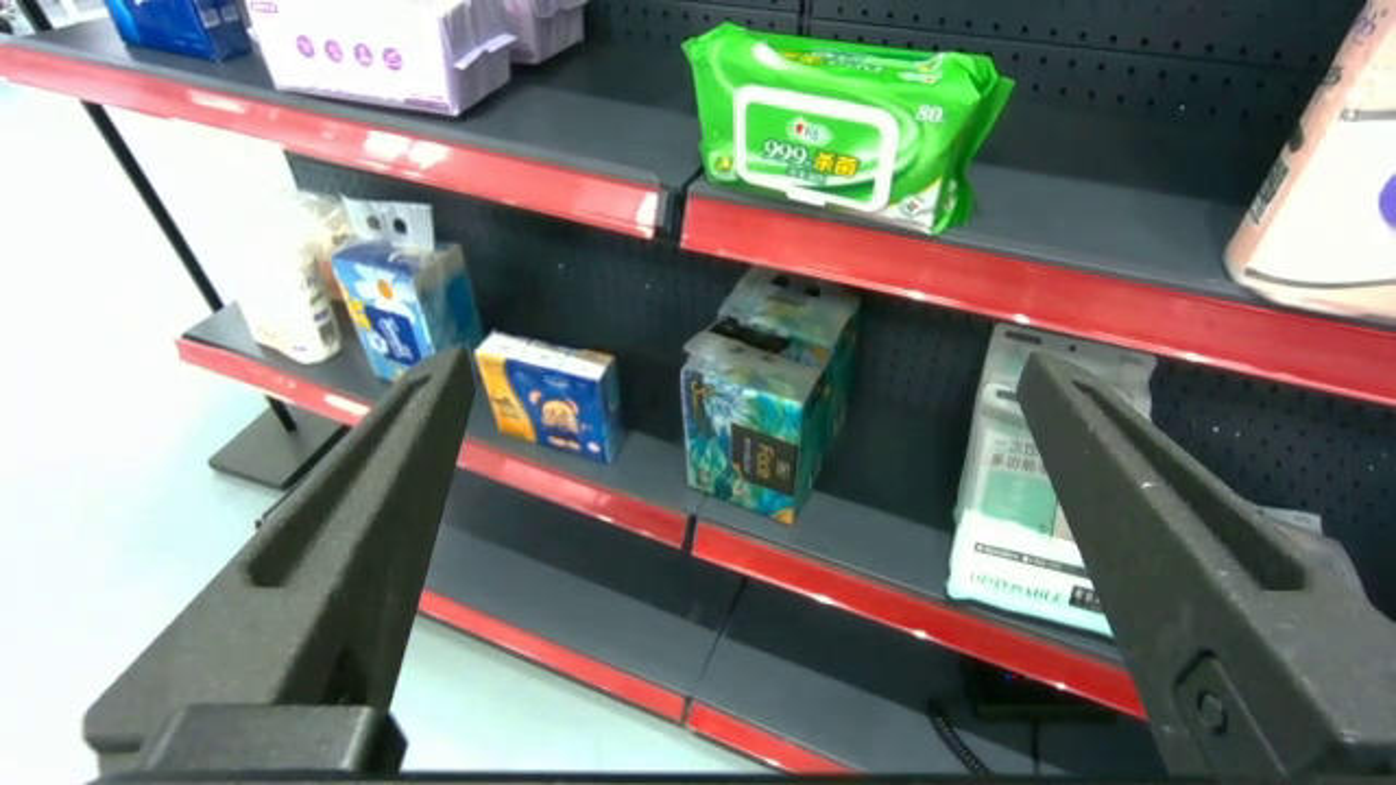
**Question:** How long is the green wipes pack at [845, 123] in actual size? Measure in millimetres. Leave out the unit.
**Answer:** 187

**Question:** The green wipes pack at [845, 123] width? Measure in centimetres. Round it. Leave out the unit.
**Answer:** 11

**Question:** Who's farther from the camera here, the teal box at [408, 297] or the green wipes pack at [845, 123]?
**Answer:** teal box

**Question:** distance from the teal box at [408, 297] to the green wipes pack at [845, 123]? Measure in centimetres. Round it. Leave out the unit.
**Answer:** 55

